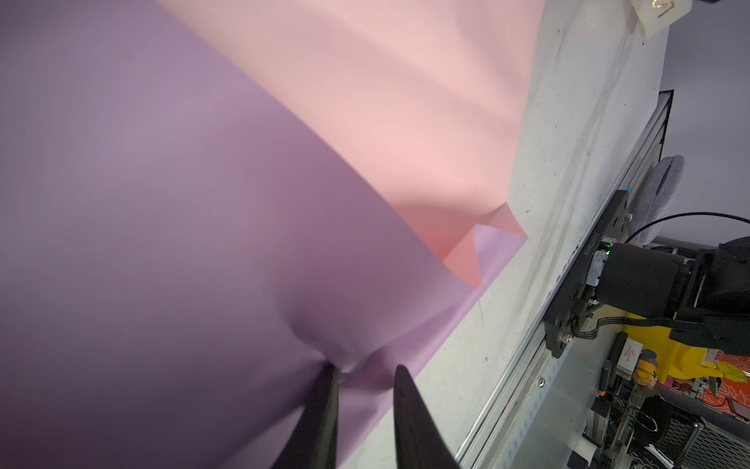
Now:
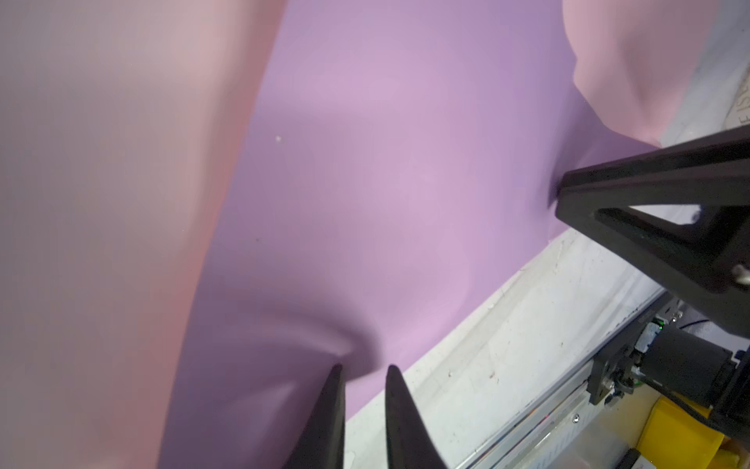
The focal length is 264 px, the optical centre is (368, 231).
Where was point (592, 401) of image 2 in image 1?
[555, 355]
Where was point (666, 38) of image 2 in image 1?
out of view
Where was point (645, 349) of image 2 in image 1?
[596, 283]
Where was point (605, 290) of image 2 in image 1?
[527, 270]
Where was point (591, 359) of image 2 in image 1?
[541, 327]
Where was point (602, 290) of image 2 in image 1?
[523, 274]
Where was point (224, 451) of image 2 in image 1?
out of view
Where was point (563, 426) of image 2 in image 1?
[528, 401]
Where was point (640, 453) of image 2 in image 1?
[629, 334]
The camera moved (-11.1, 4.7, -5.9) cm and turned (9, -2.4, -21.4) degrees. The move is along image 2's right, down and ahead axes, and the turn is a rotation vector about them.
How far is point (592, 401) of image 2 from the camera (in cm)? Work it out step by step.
Match in image 1: (555, 355)
Lens distortion: small, but non-square pixels can throw off triangulation
Depth ≈ 29.3 cm
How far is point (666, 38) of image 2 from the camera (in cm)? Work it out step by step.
Match in image 1: out of view, so can't triangulate
Depth ≈ 15.3 cm
